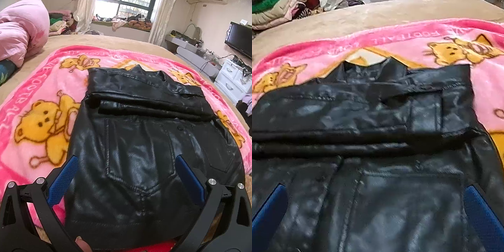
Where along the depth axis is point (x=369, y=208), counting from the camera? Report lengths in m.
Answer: Around 0.230 metres
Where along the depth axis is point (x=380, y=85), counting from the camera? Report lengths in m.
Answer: Around 0.389 metres
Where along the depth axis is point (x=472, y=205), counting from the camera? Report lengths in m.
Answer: Around 0.101 metres
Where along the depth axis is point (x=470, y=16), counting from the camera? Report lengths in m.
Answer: Around 0.851 metres
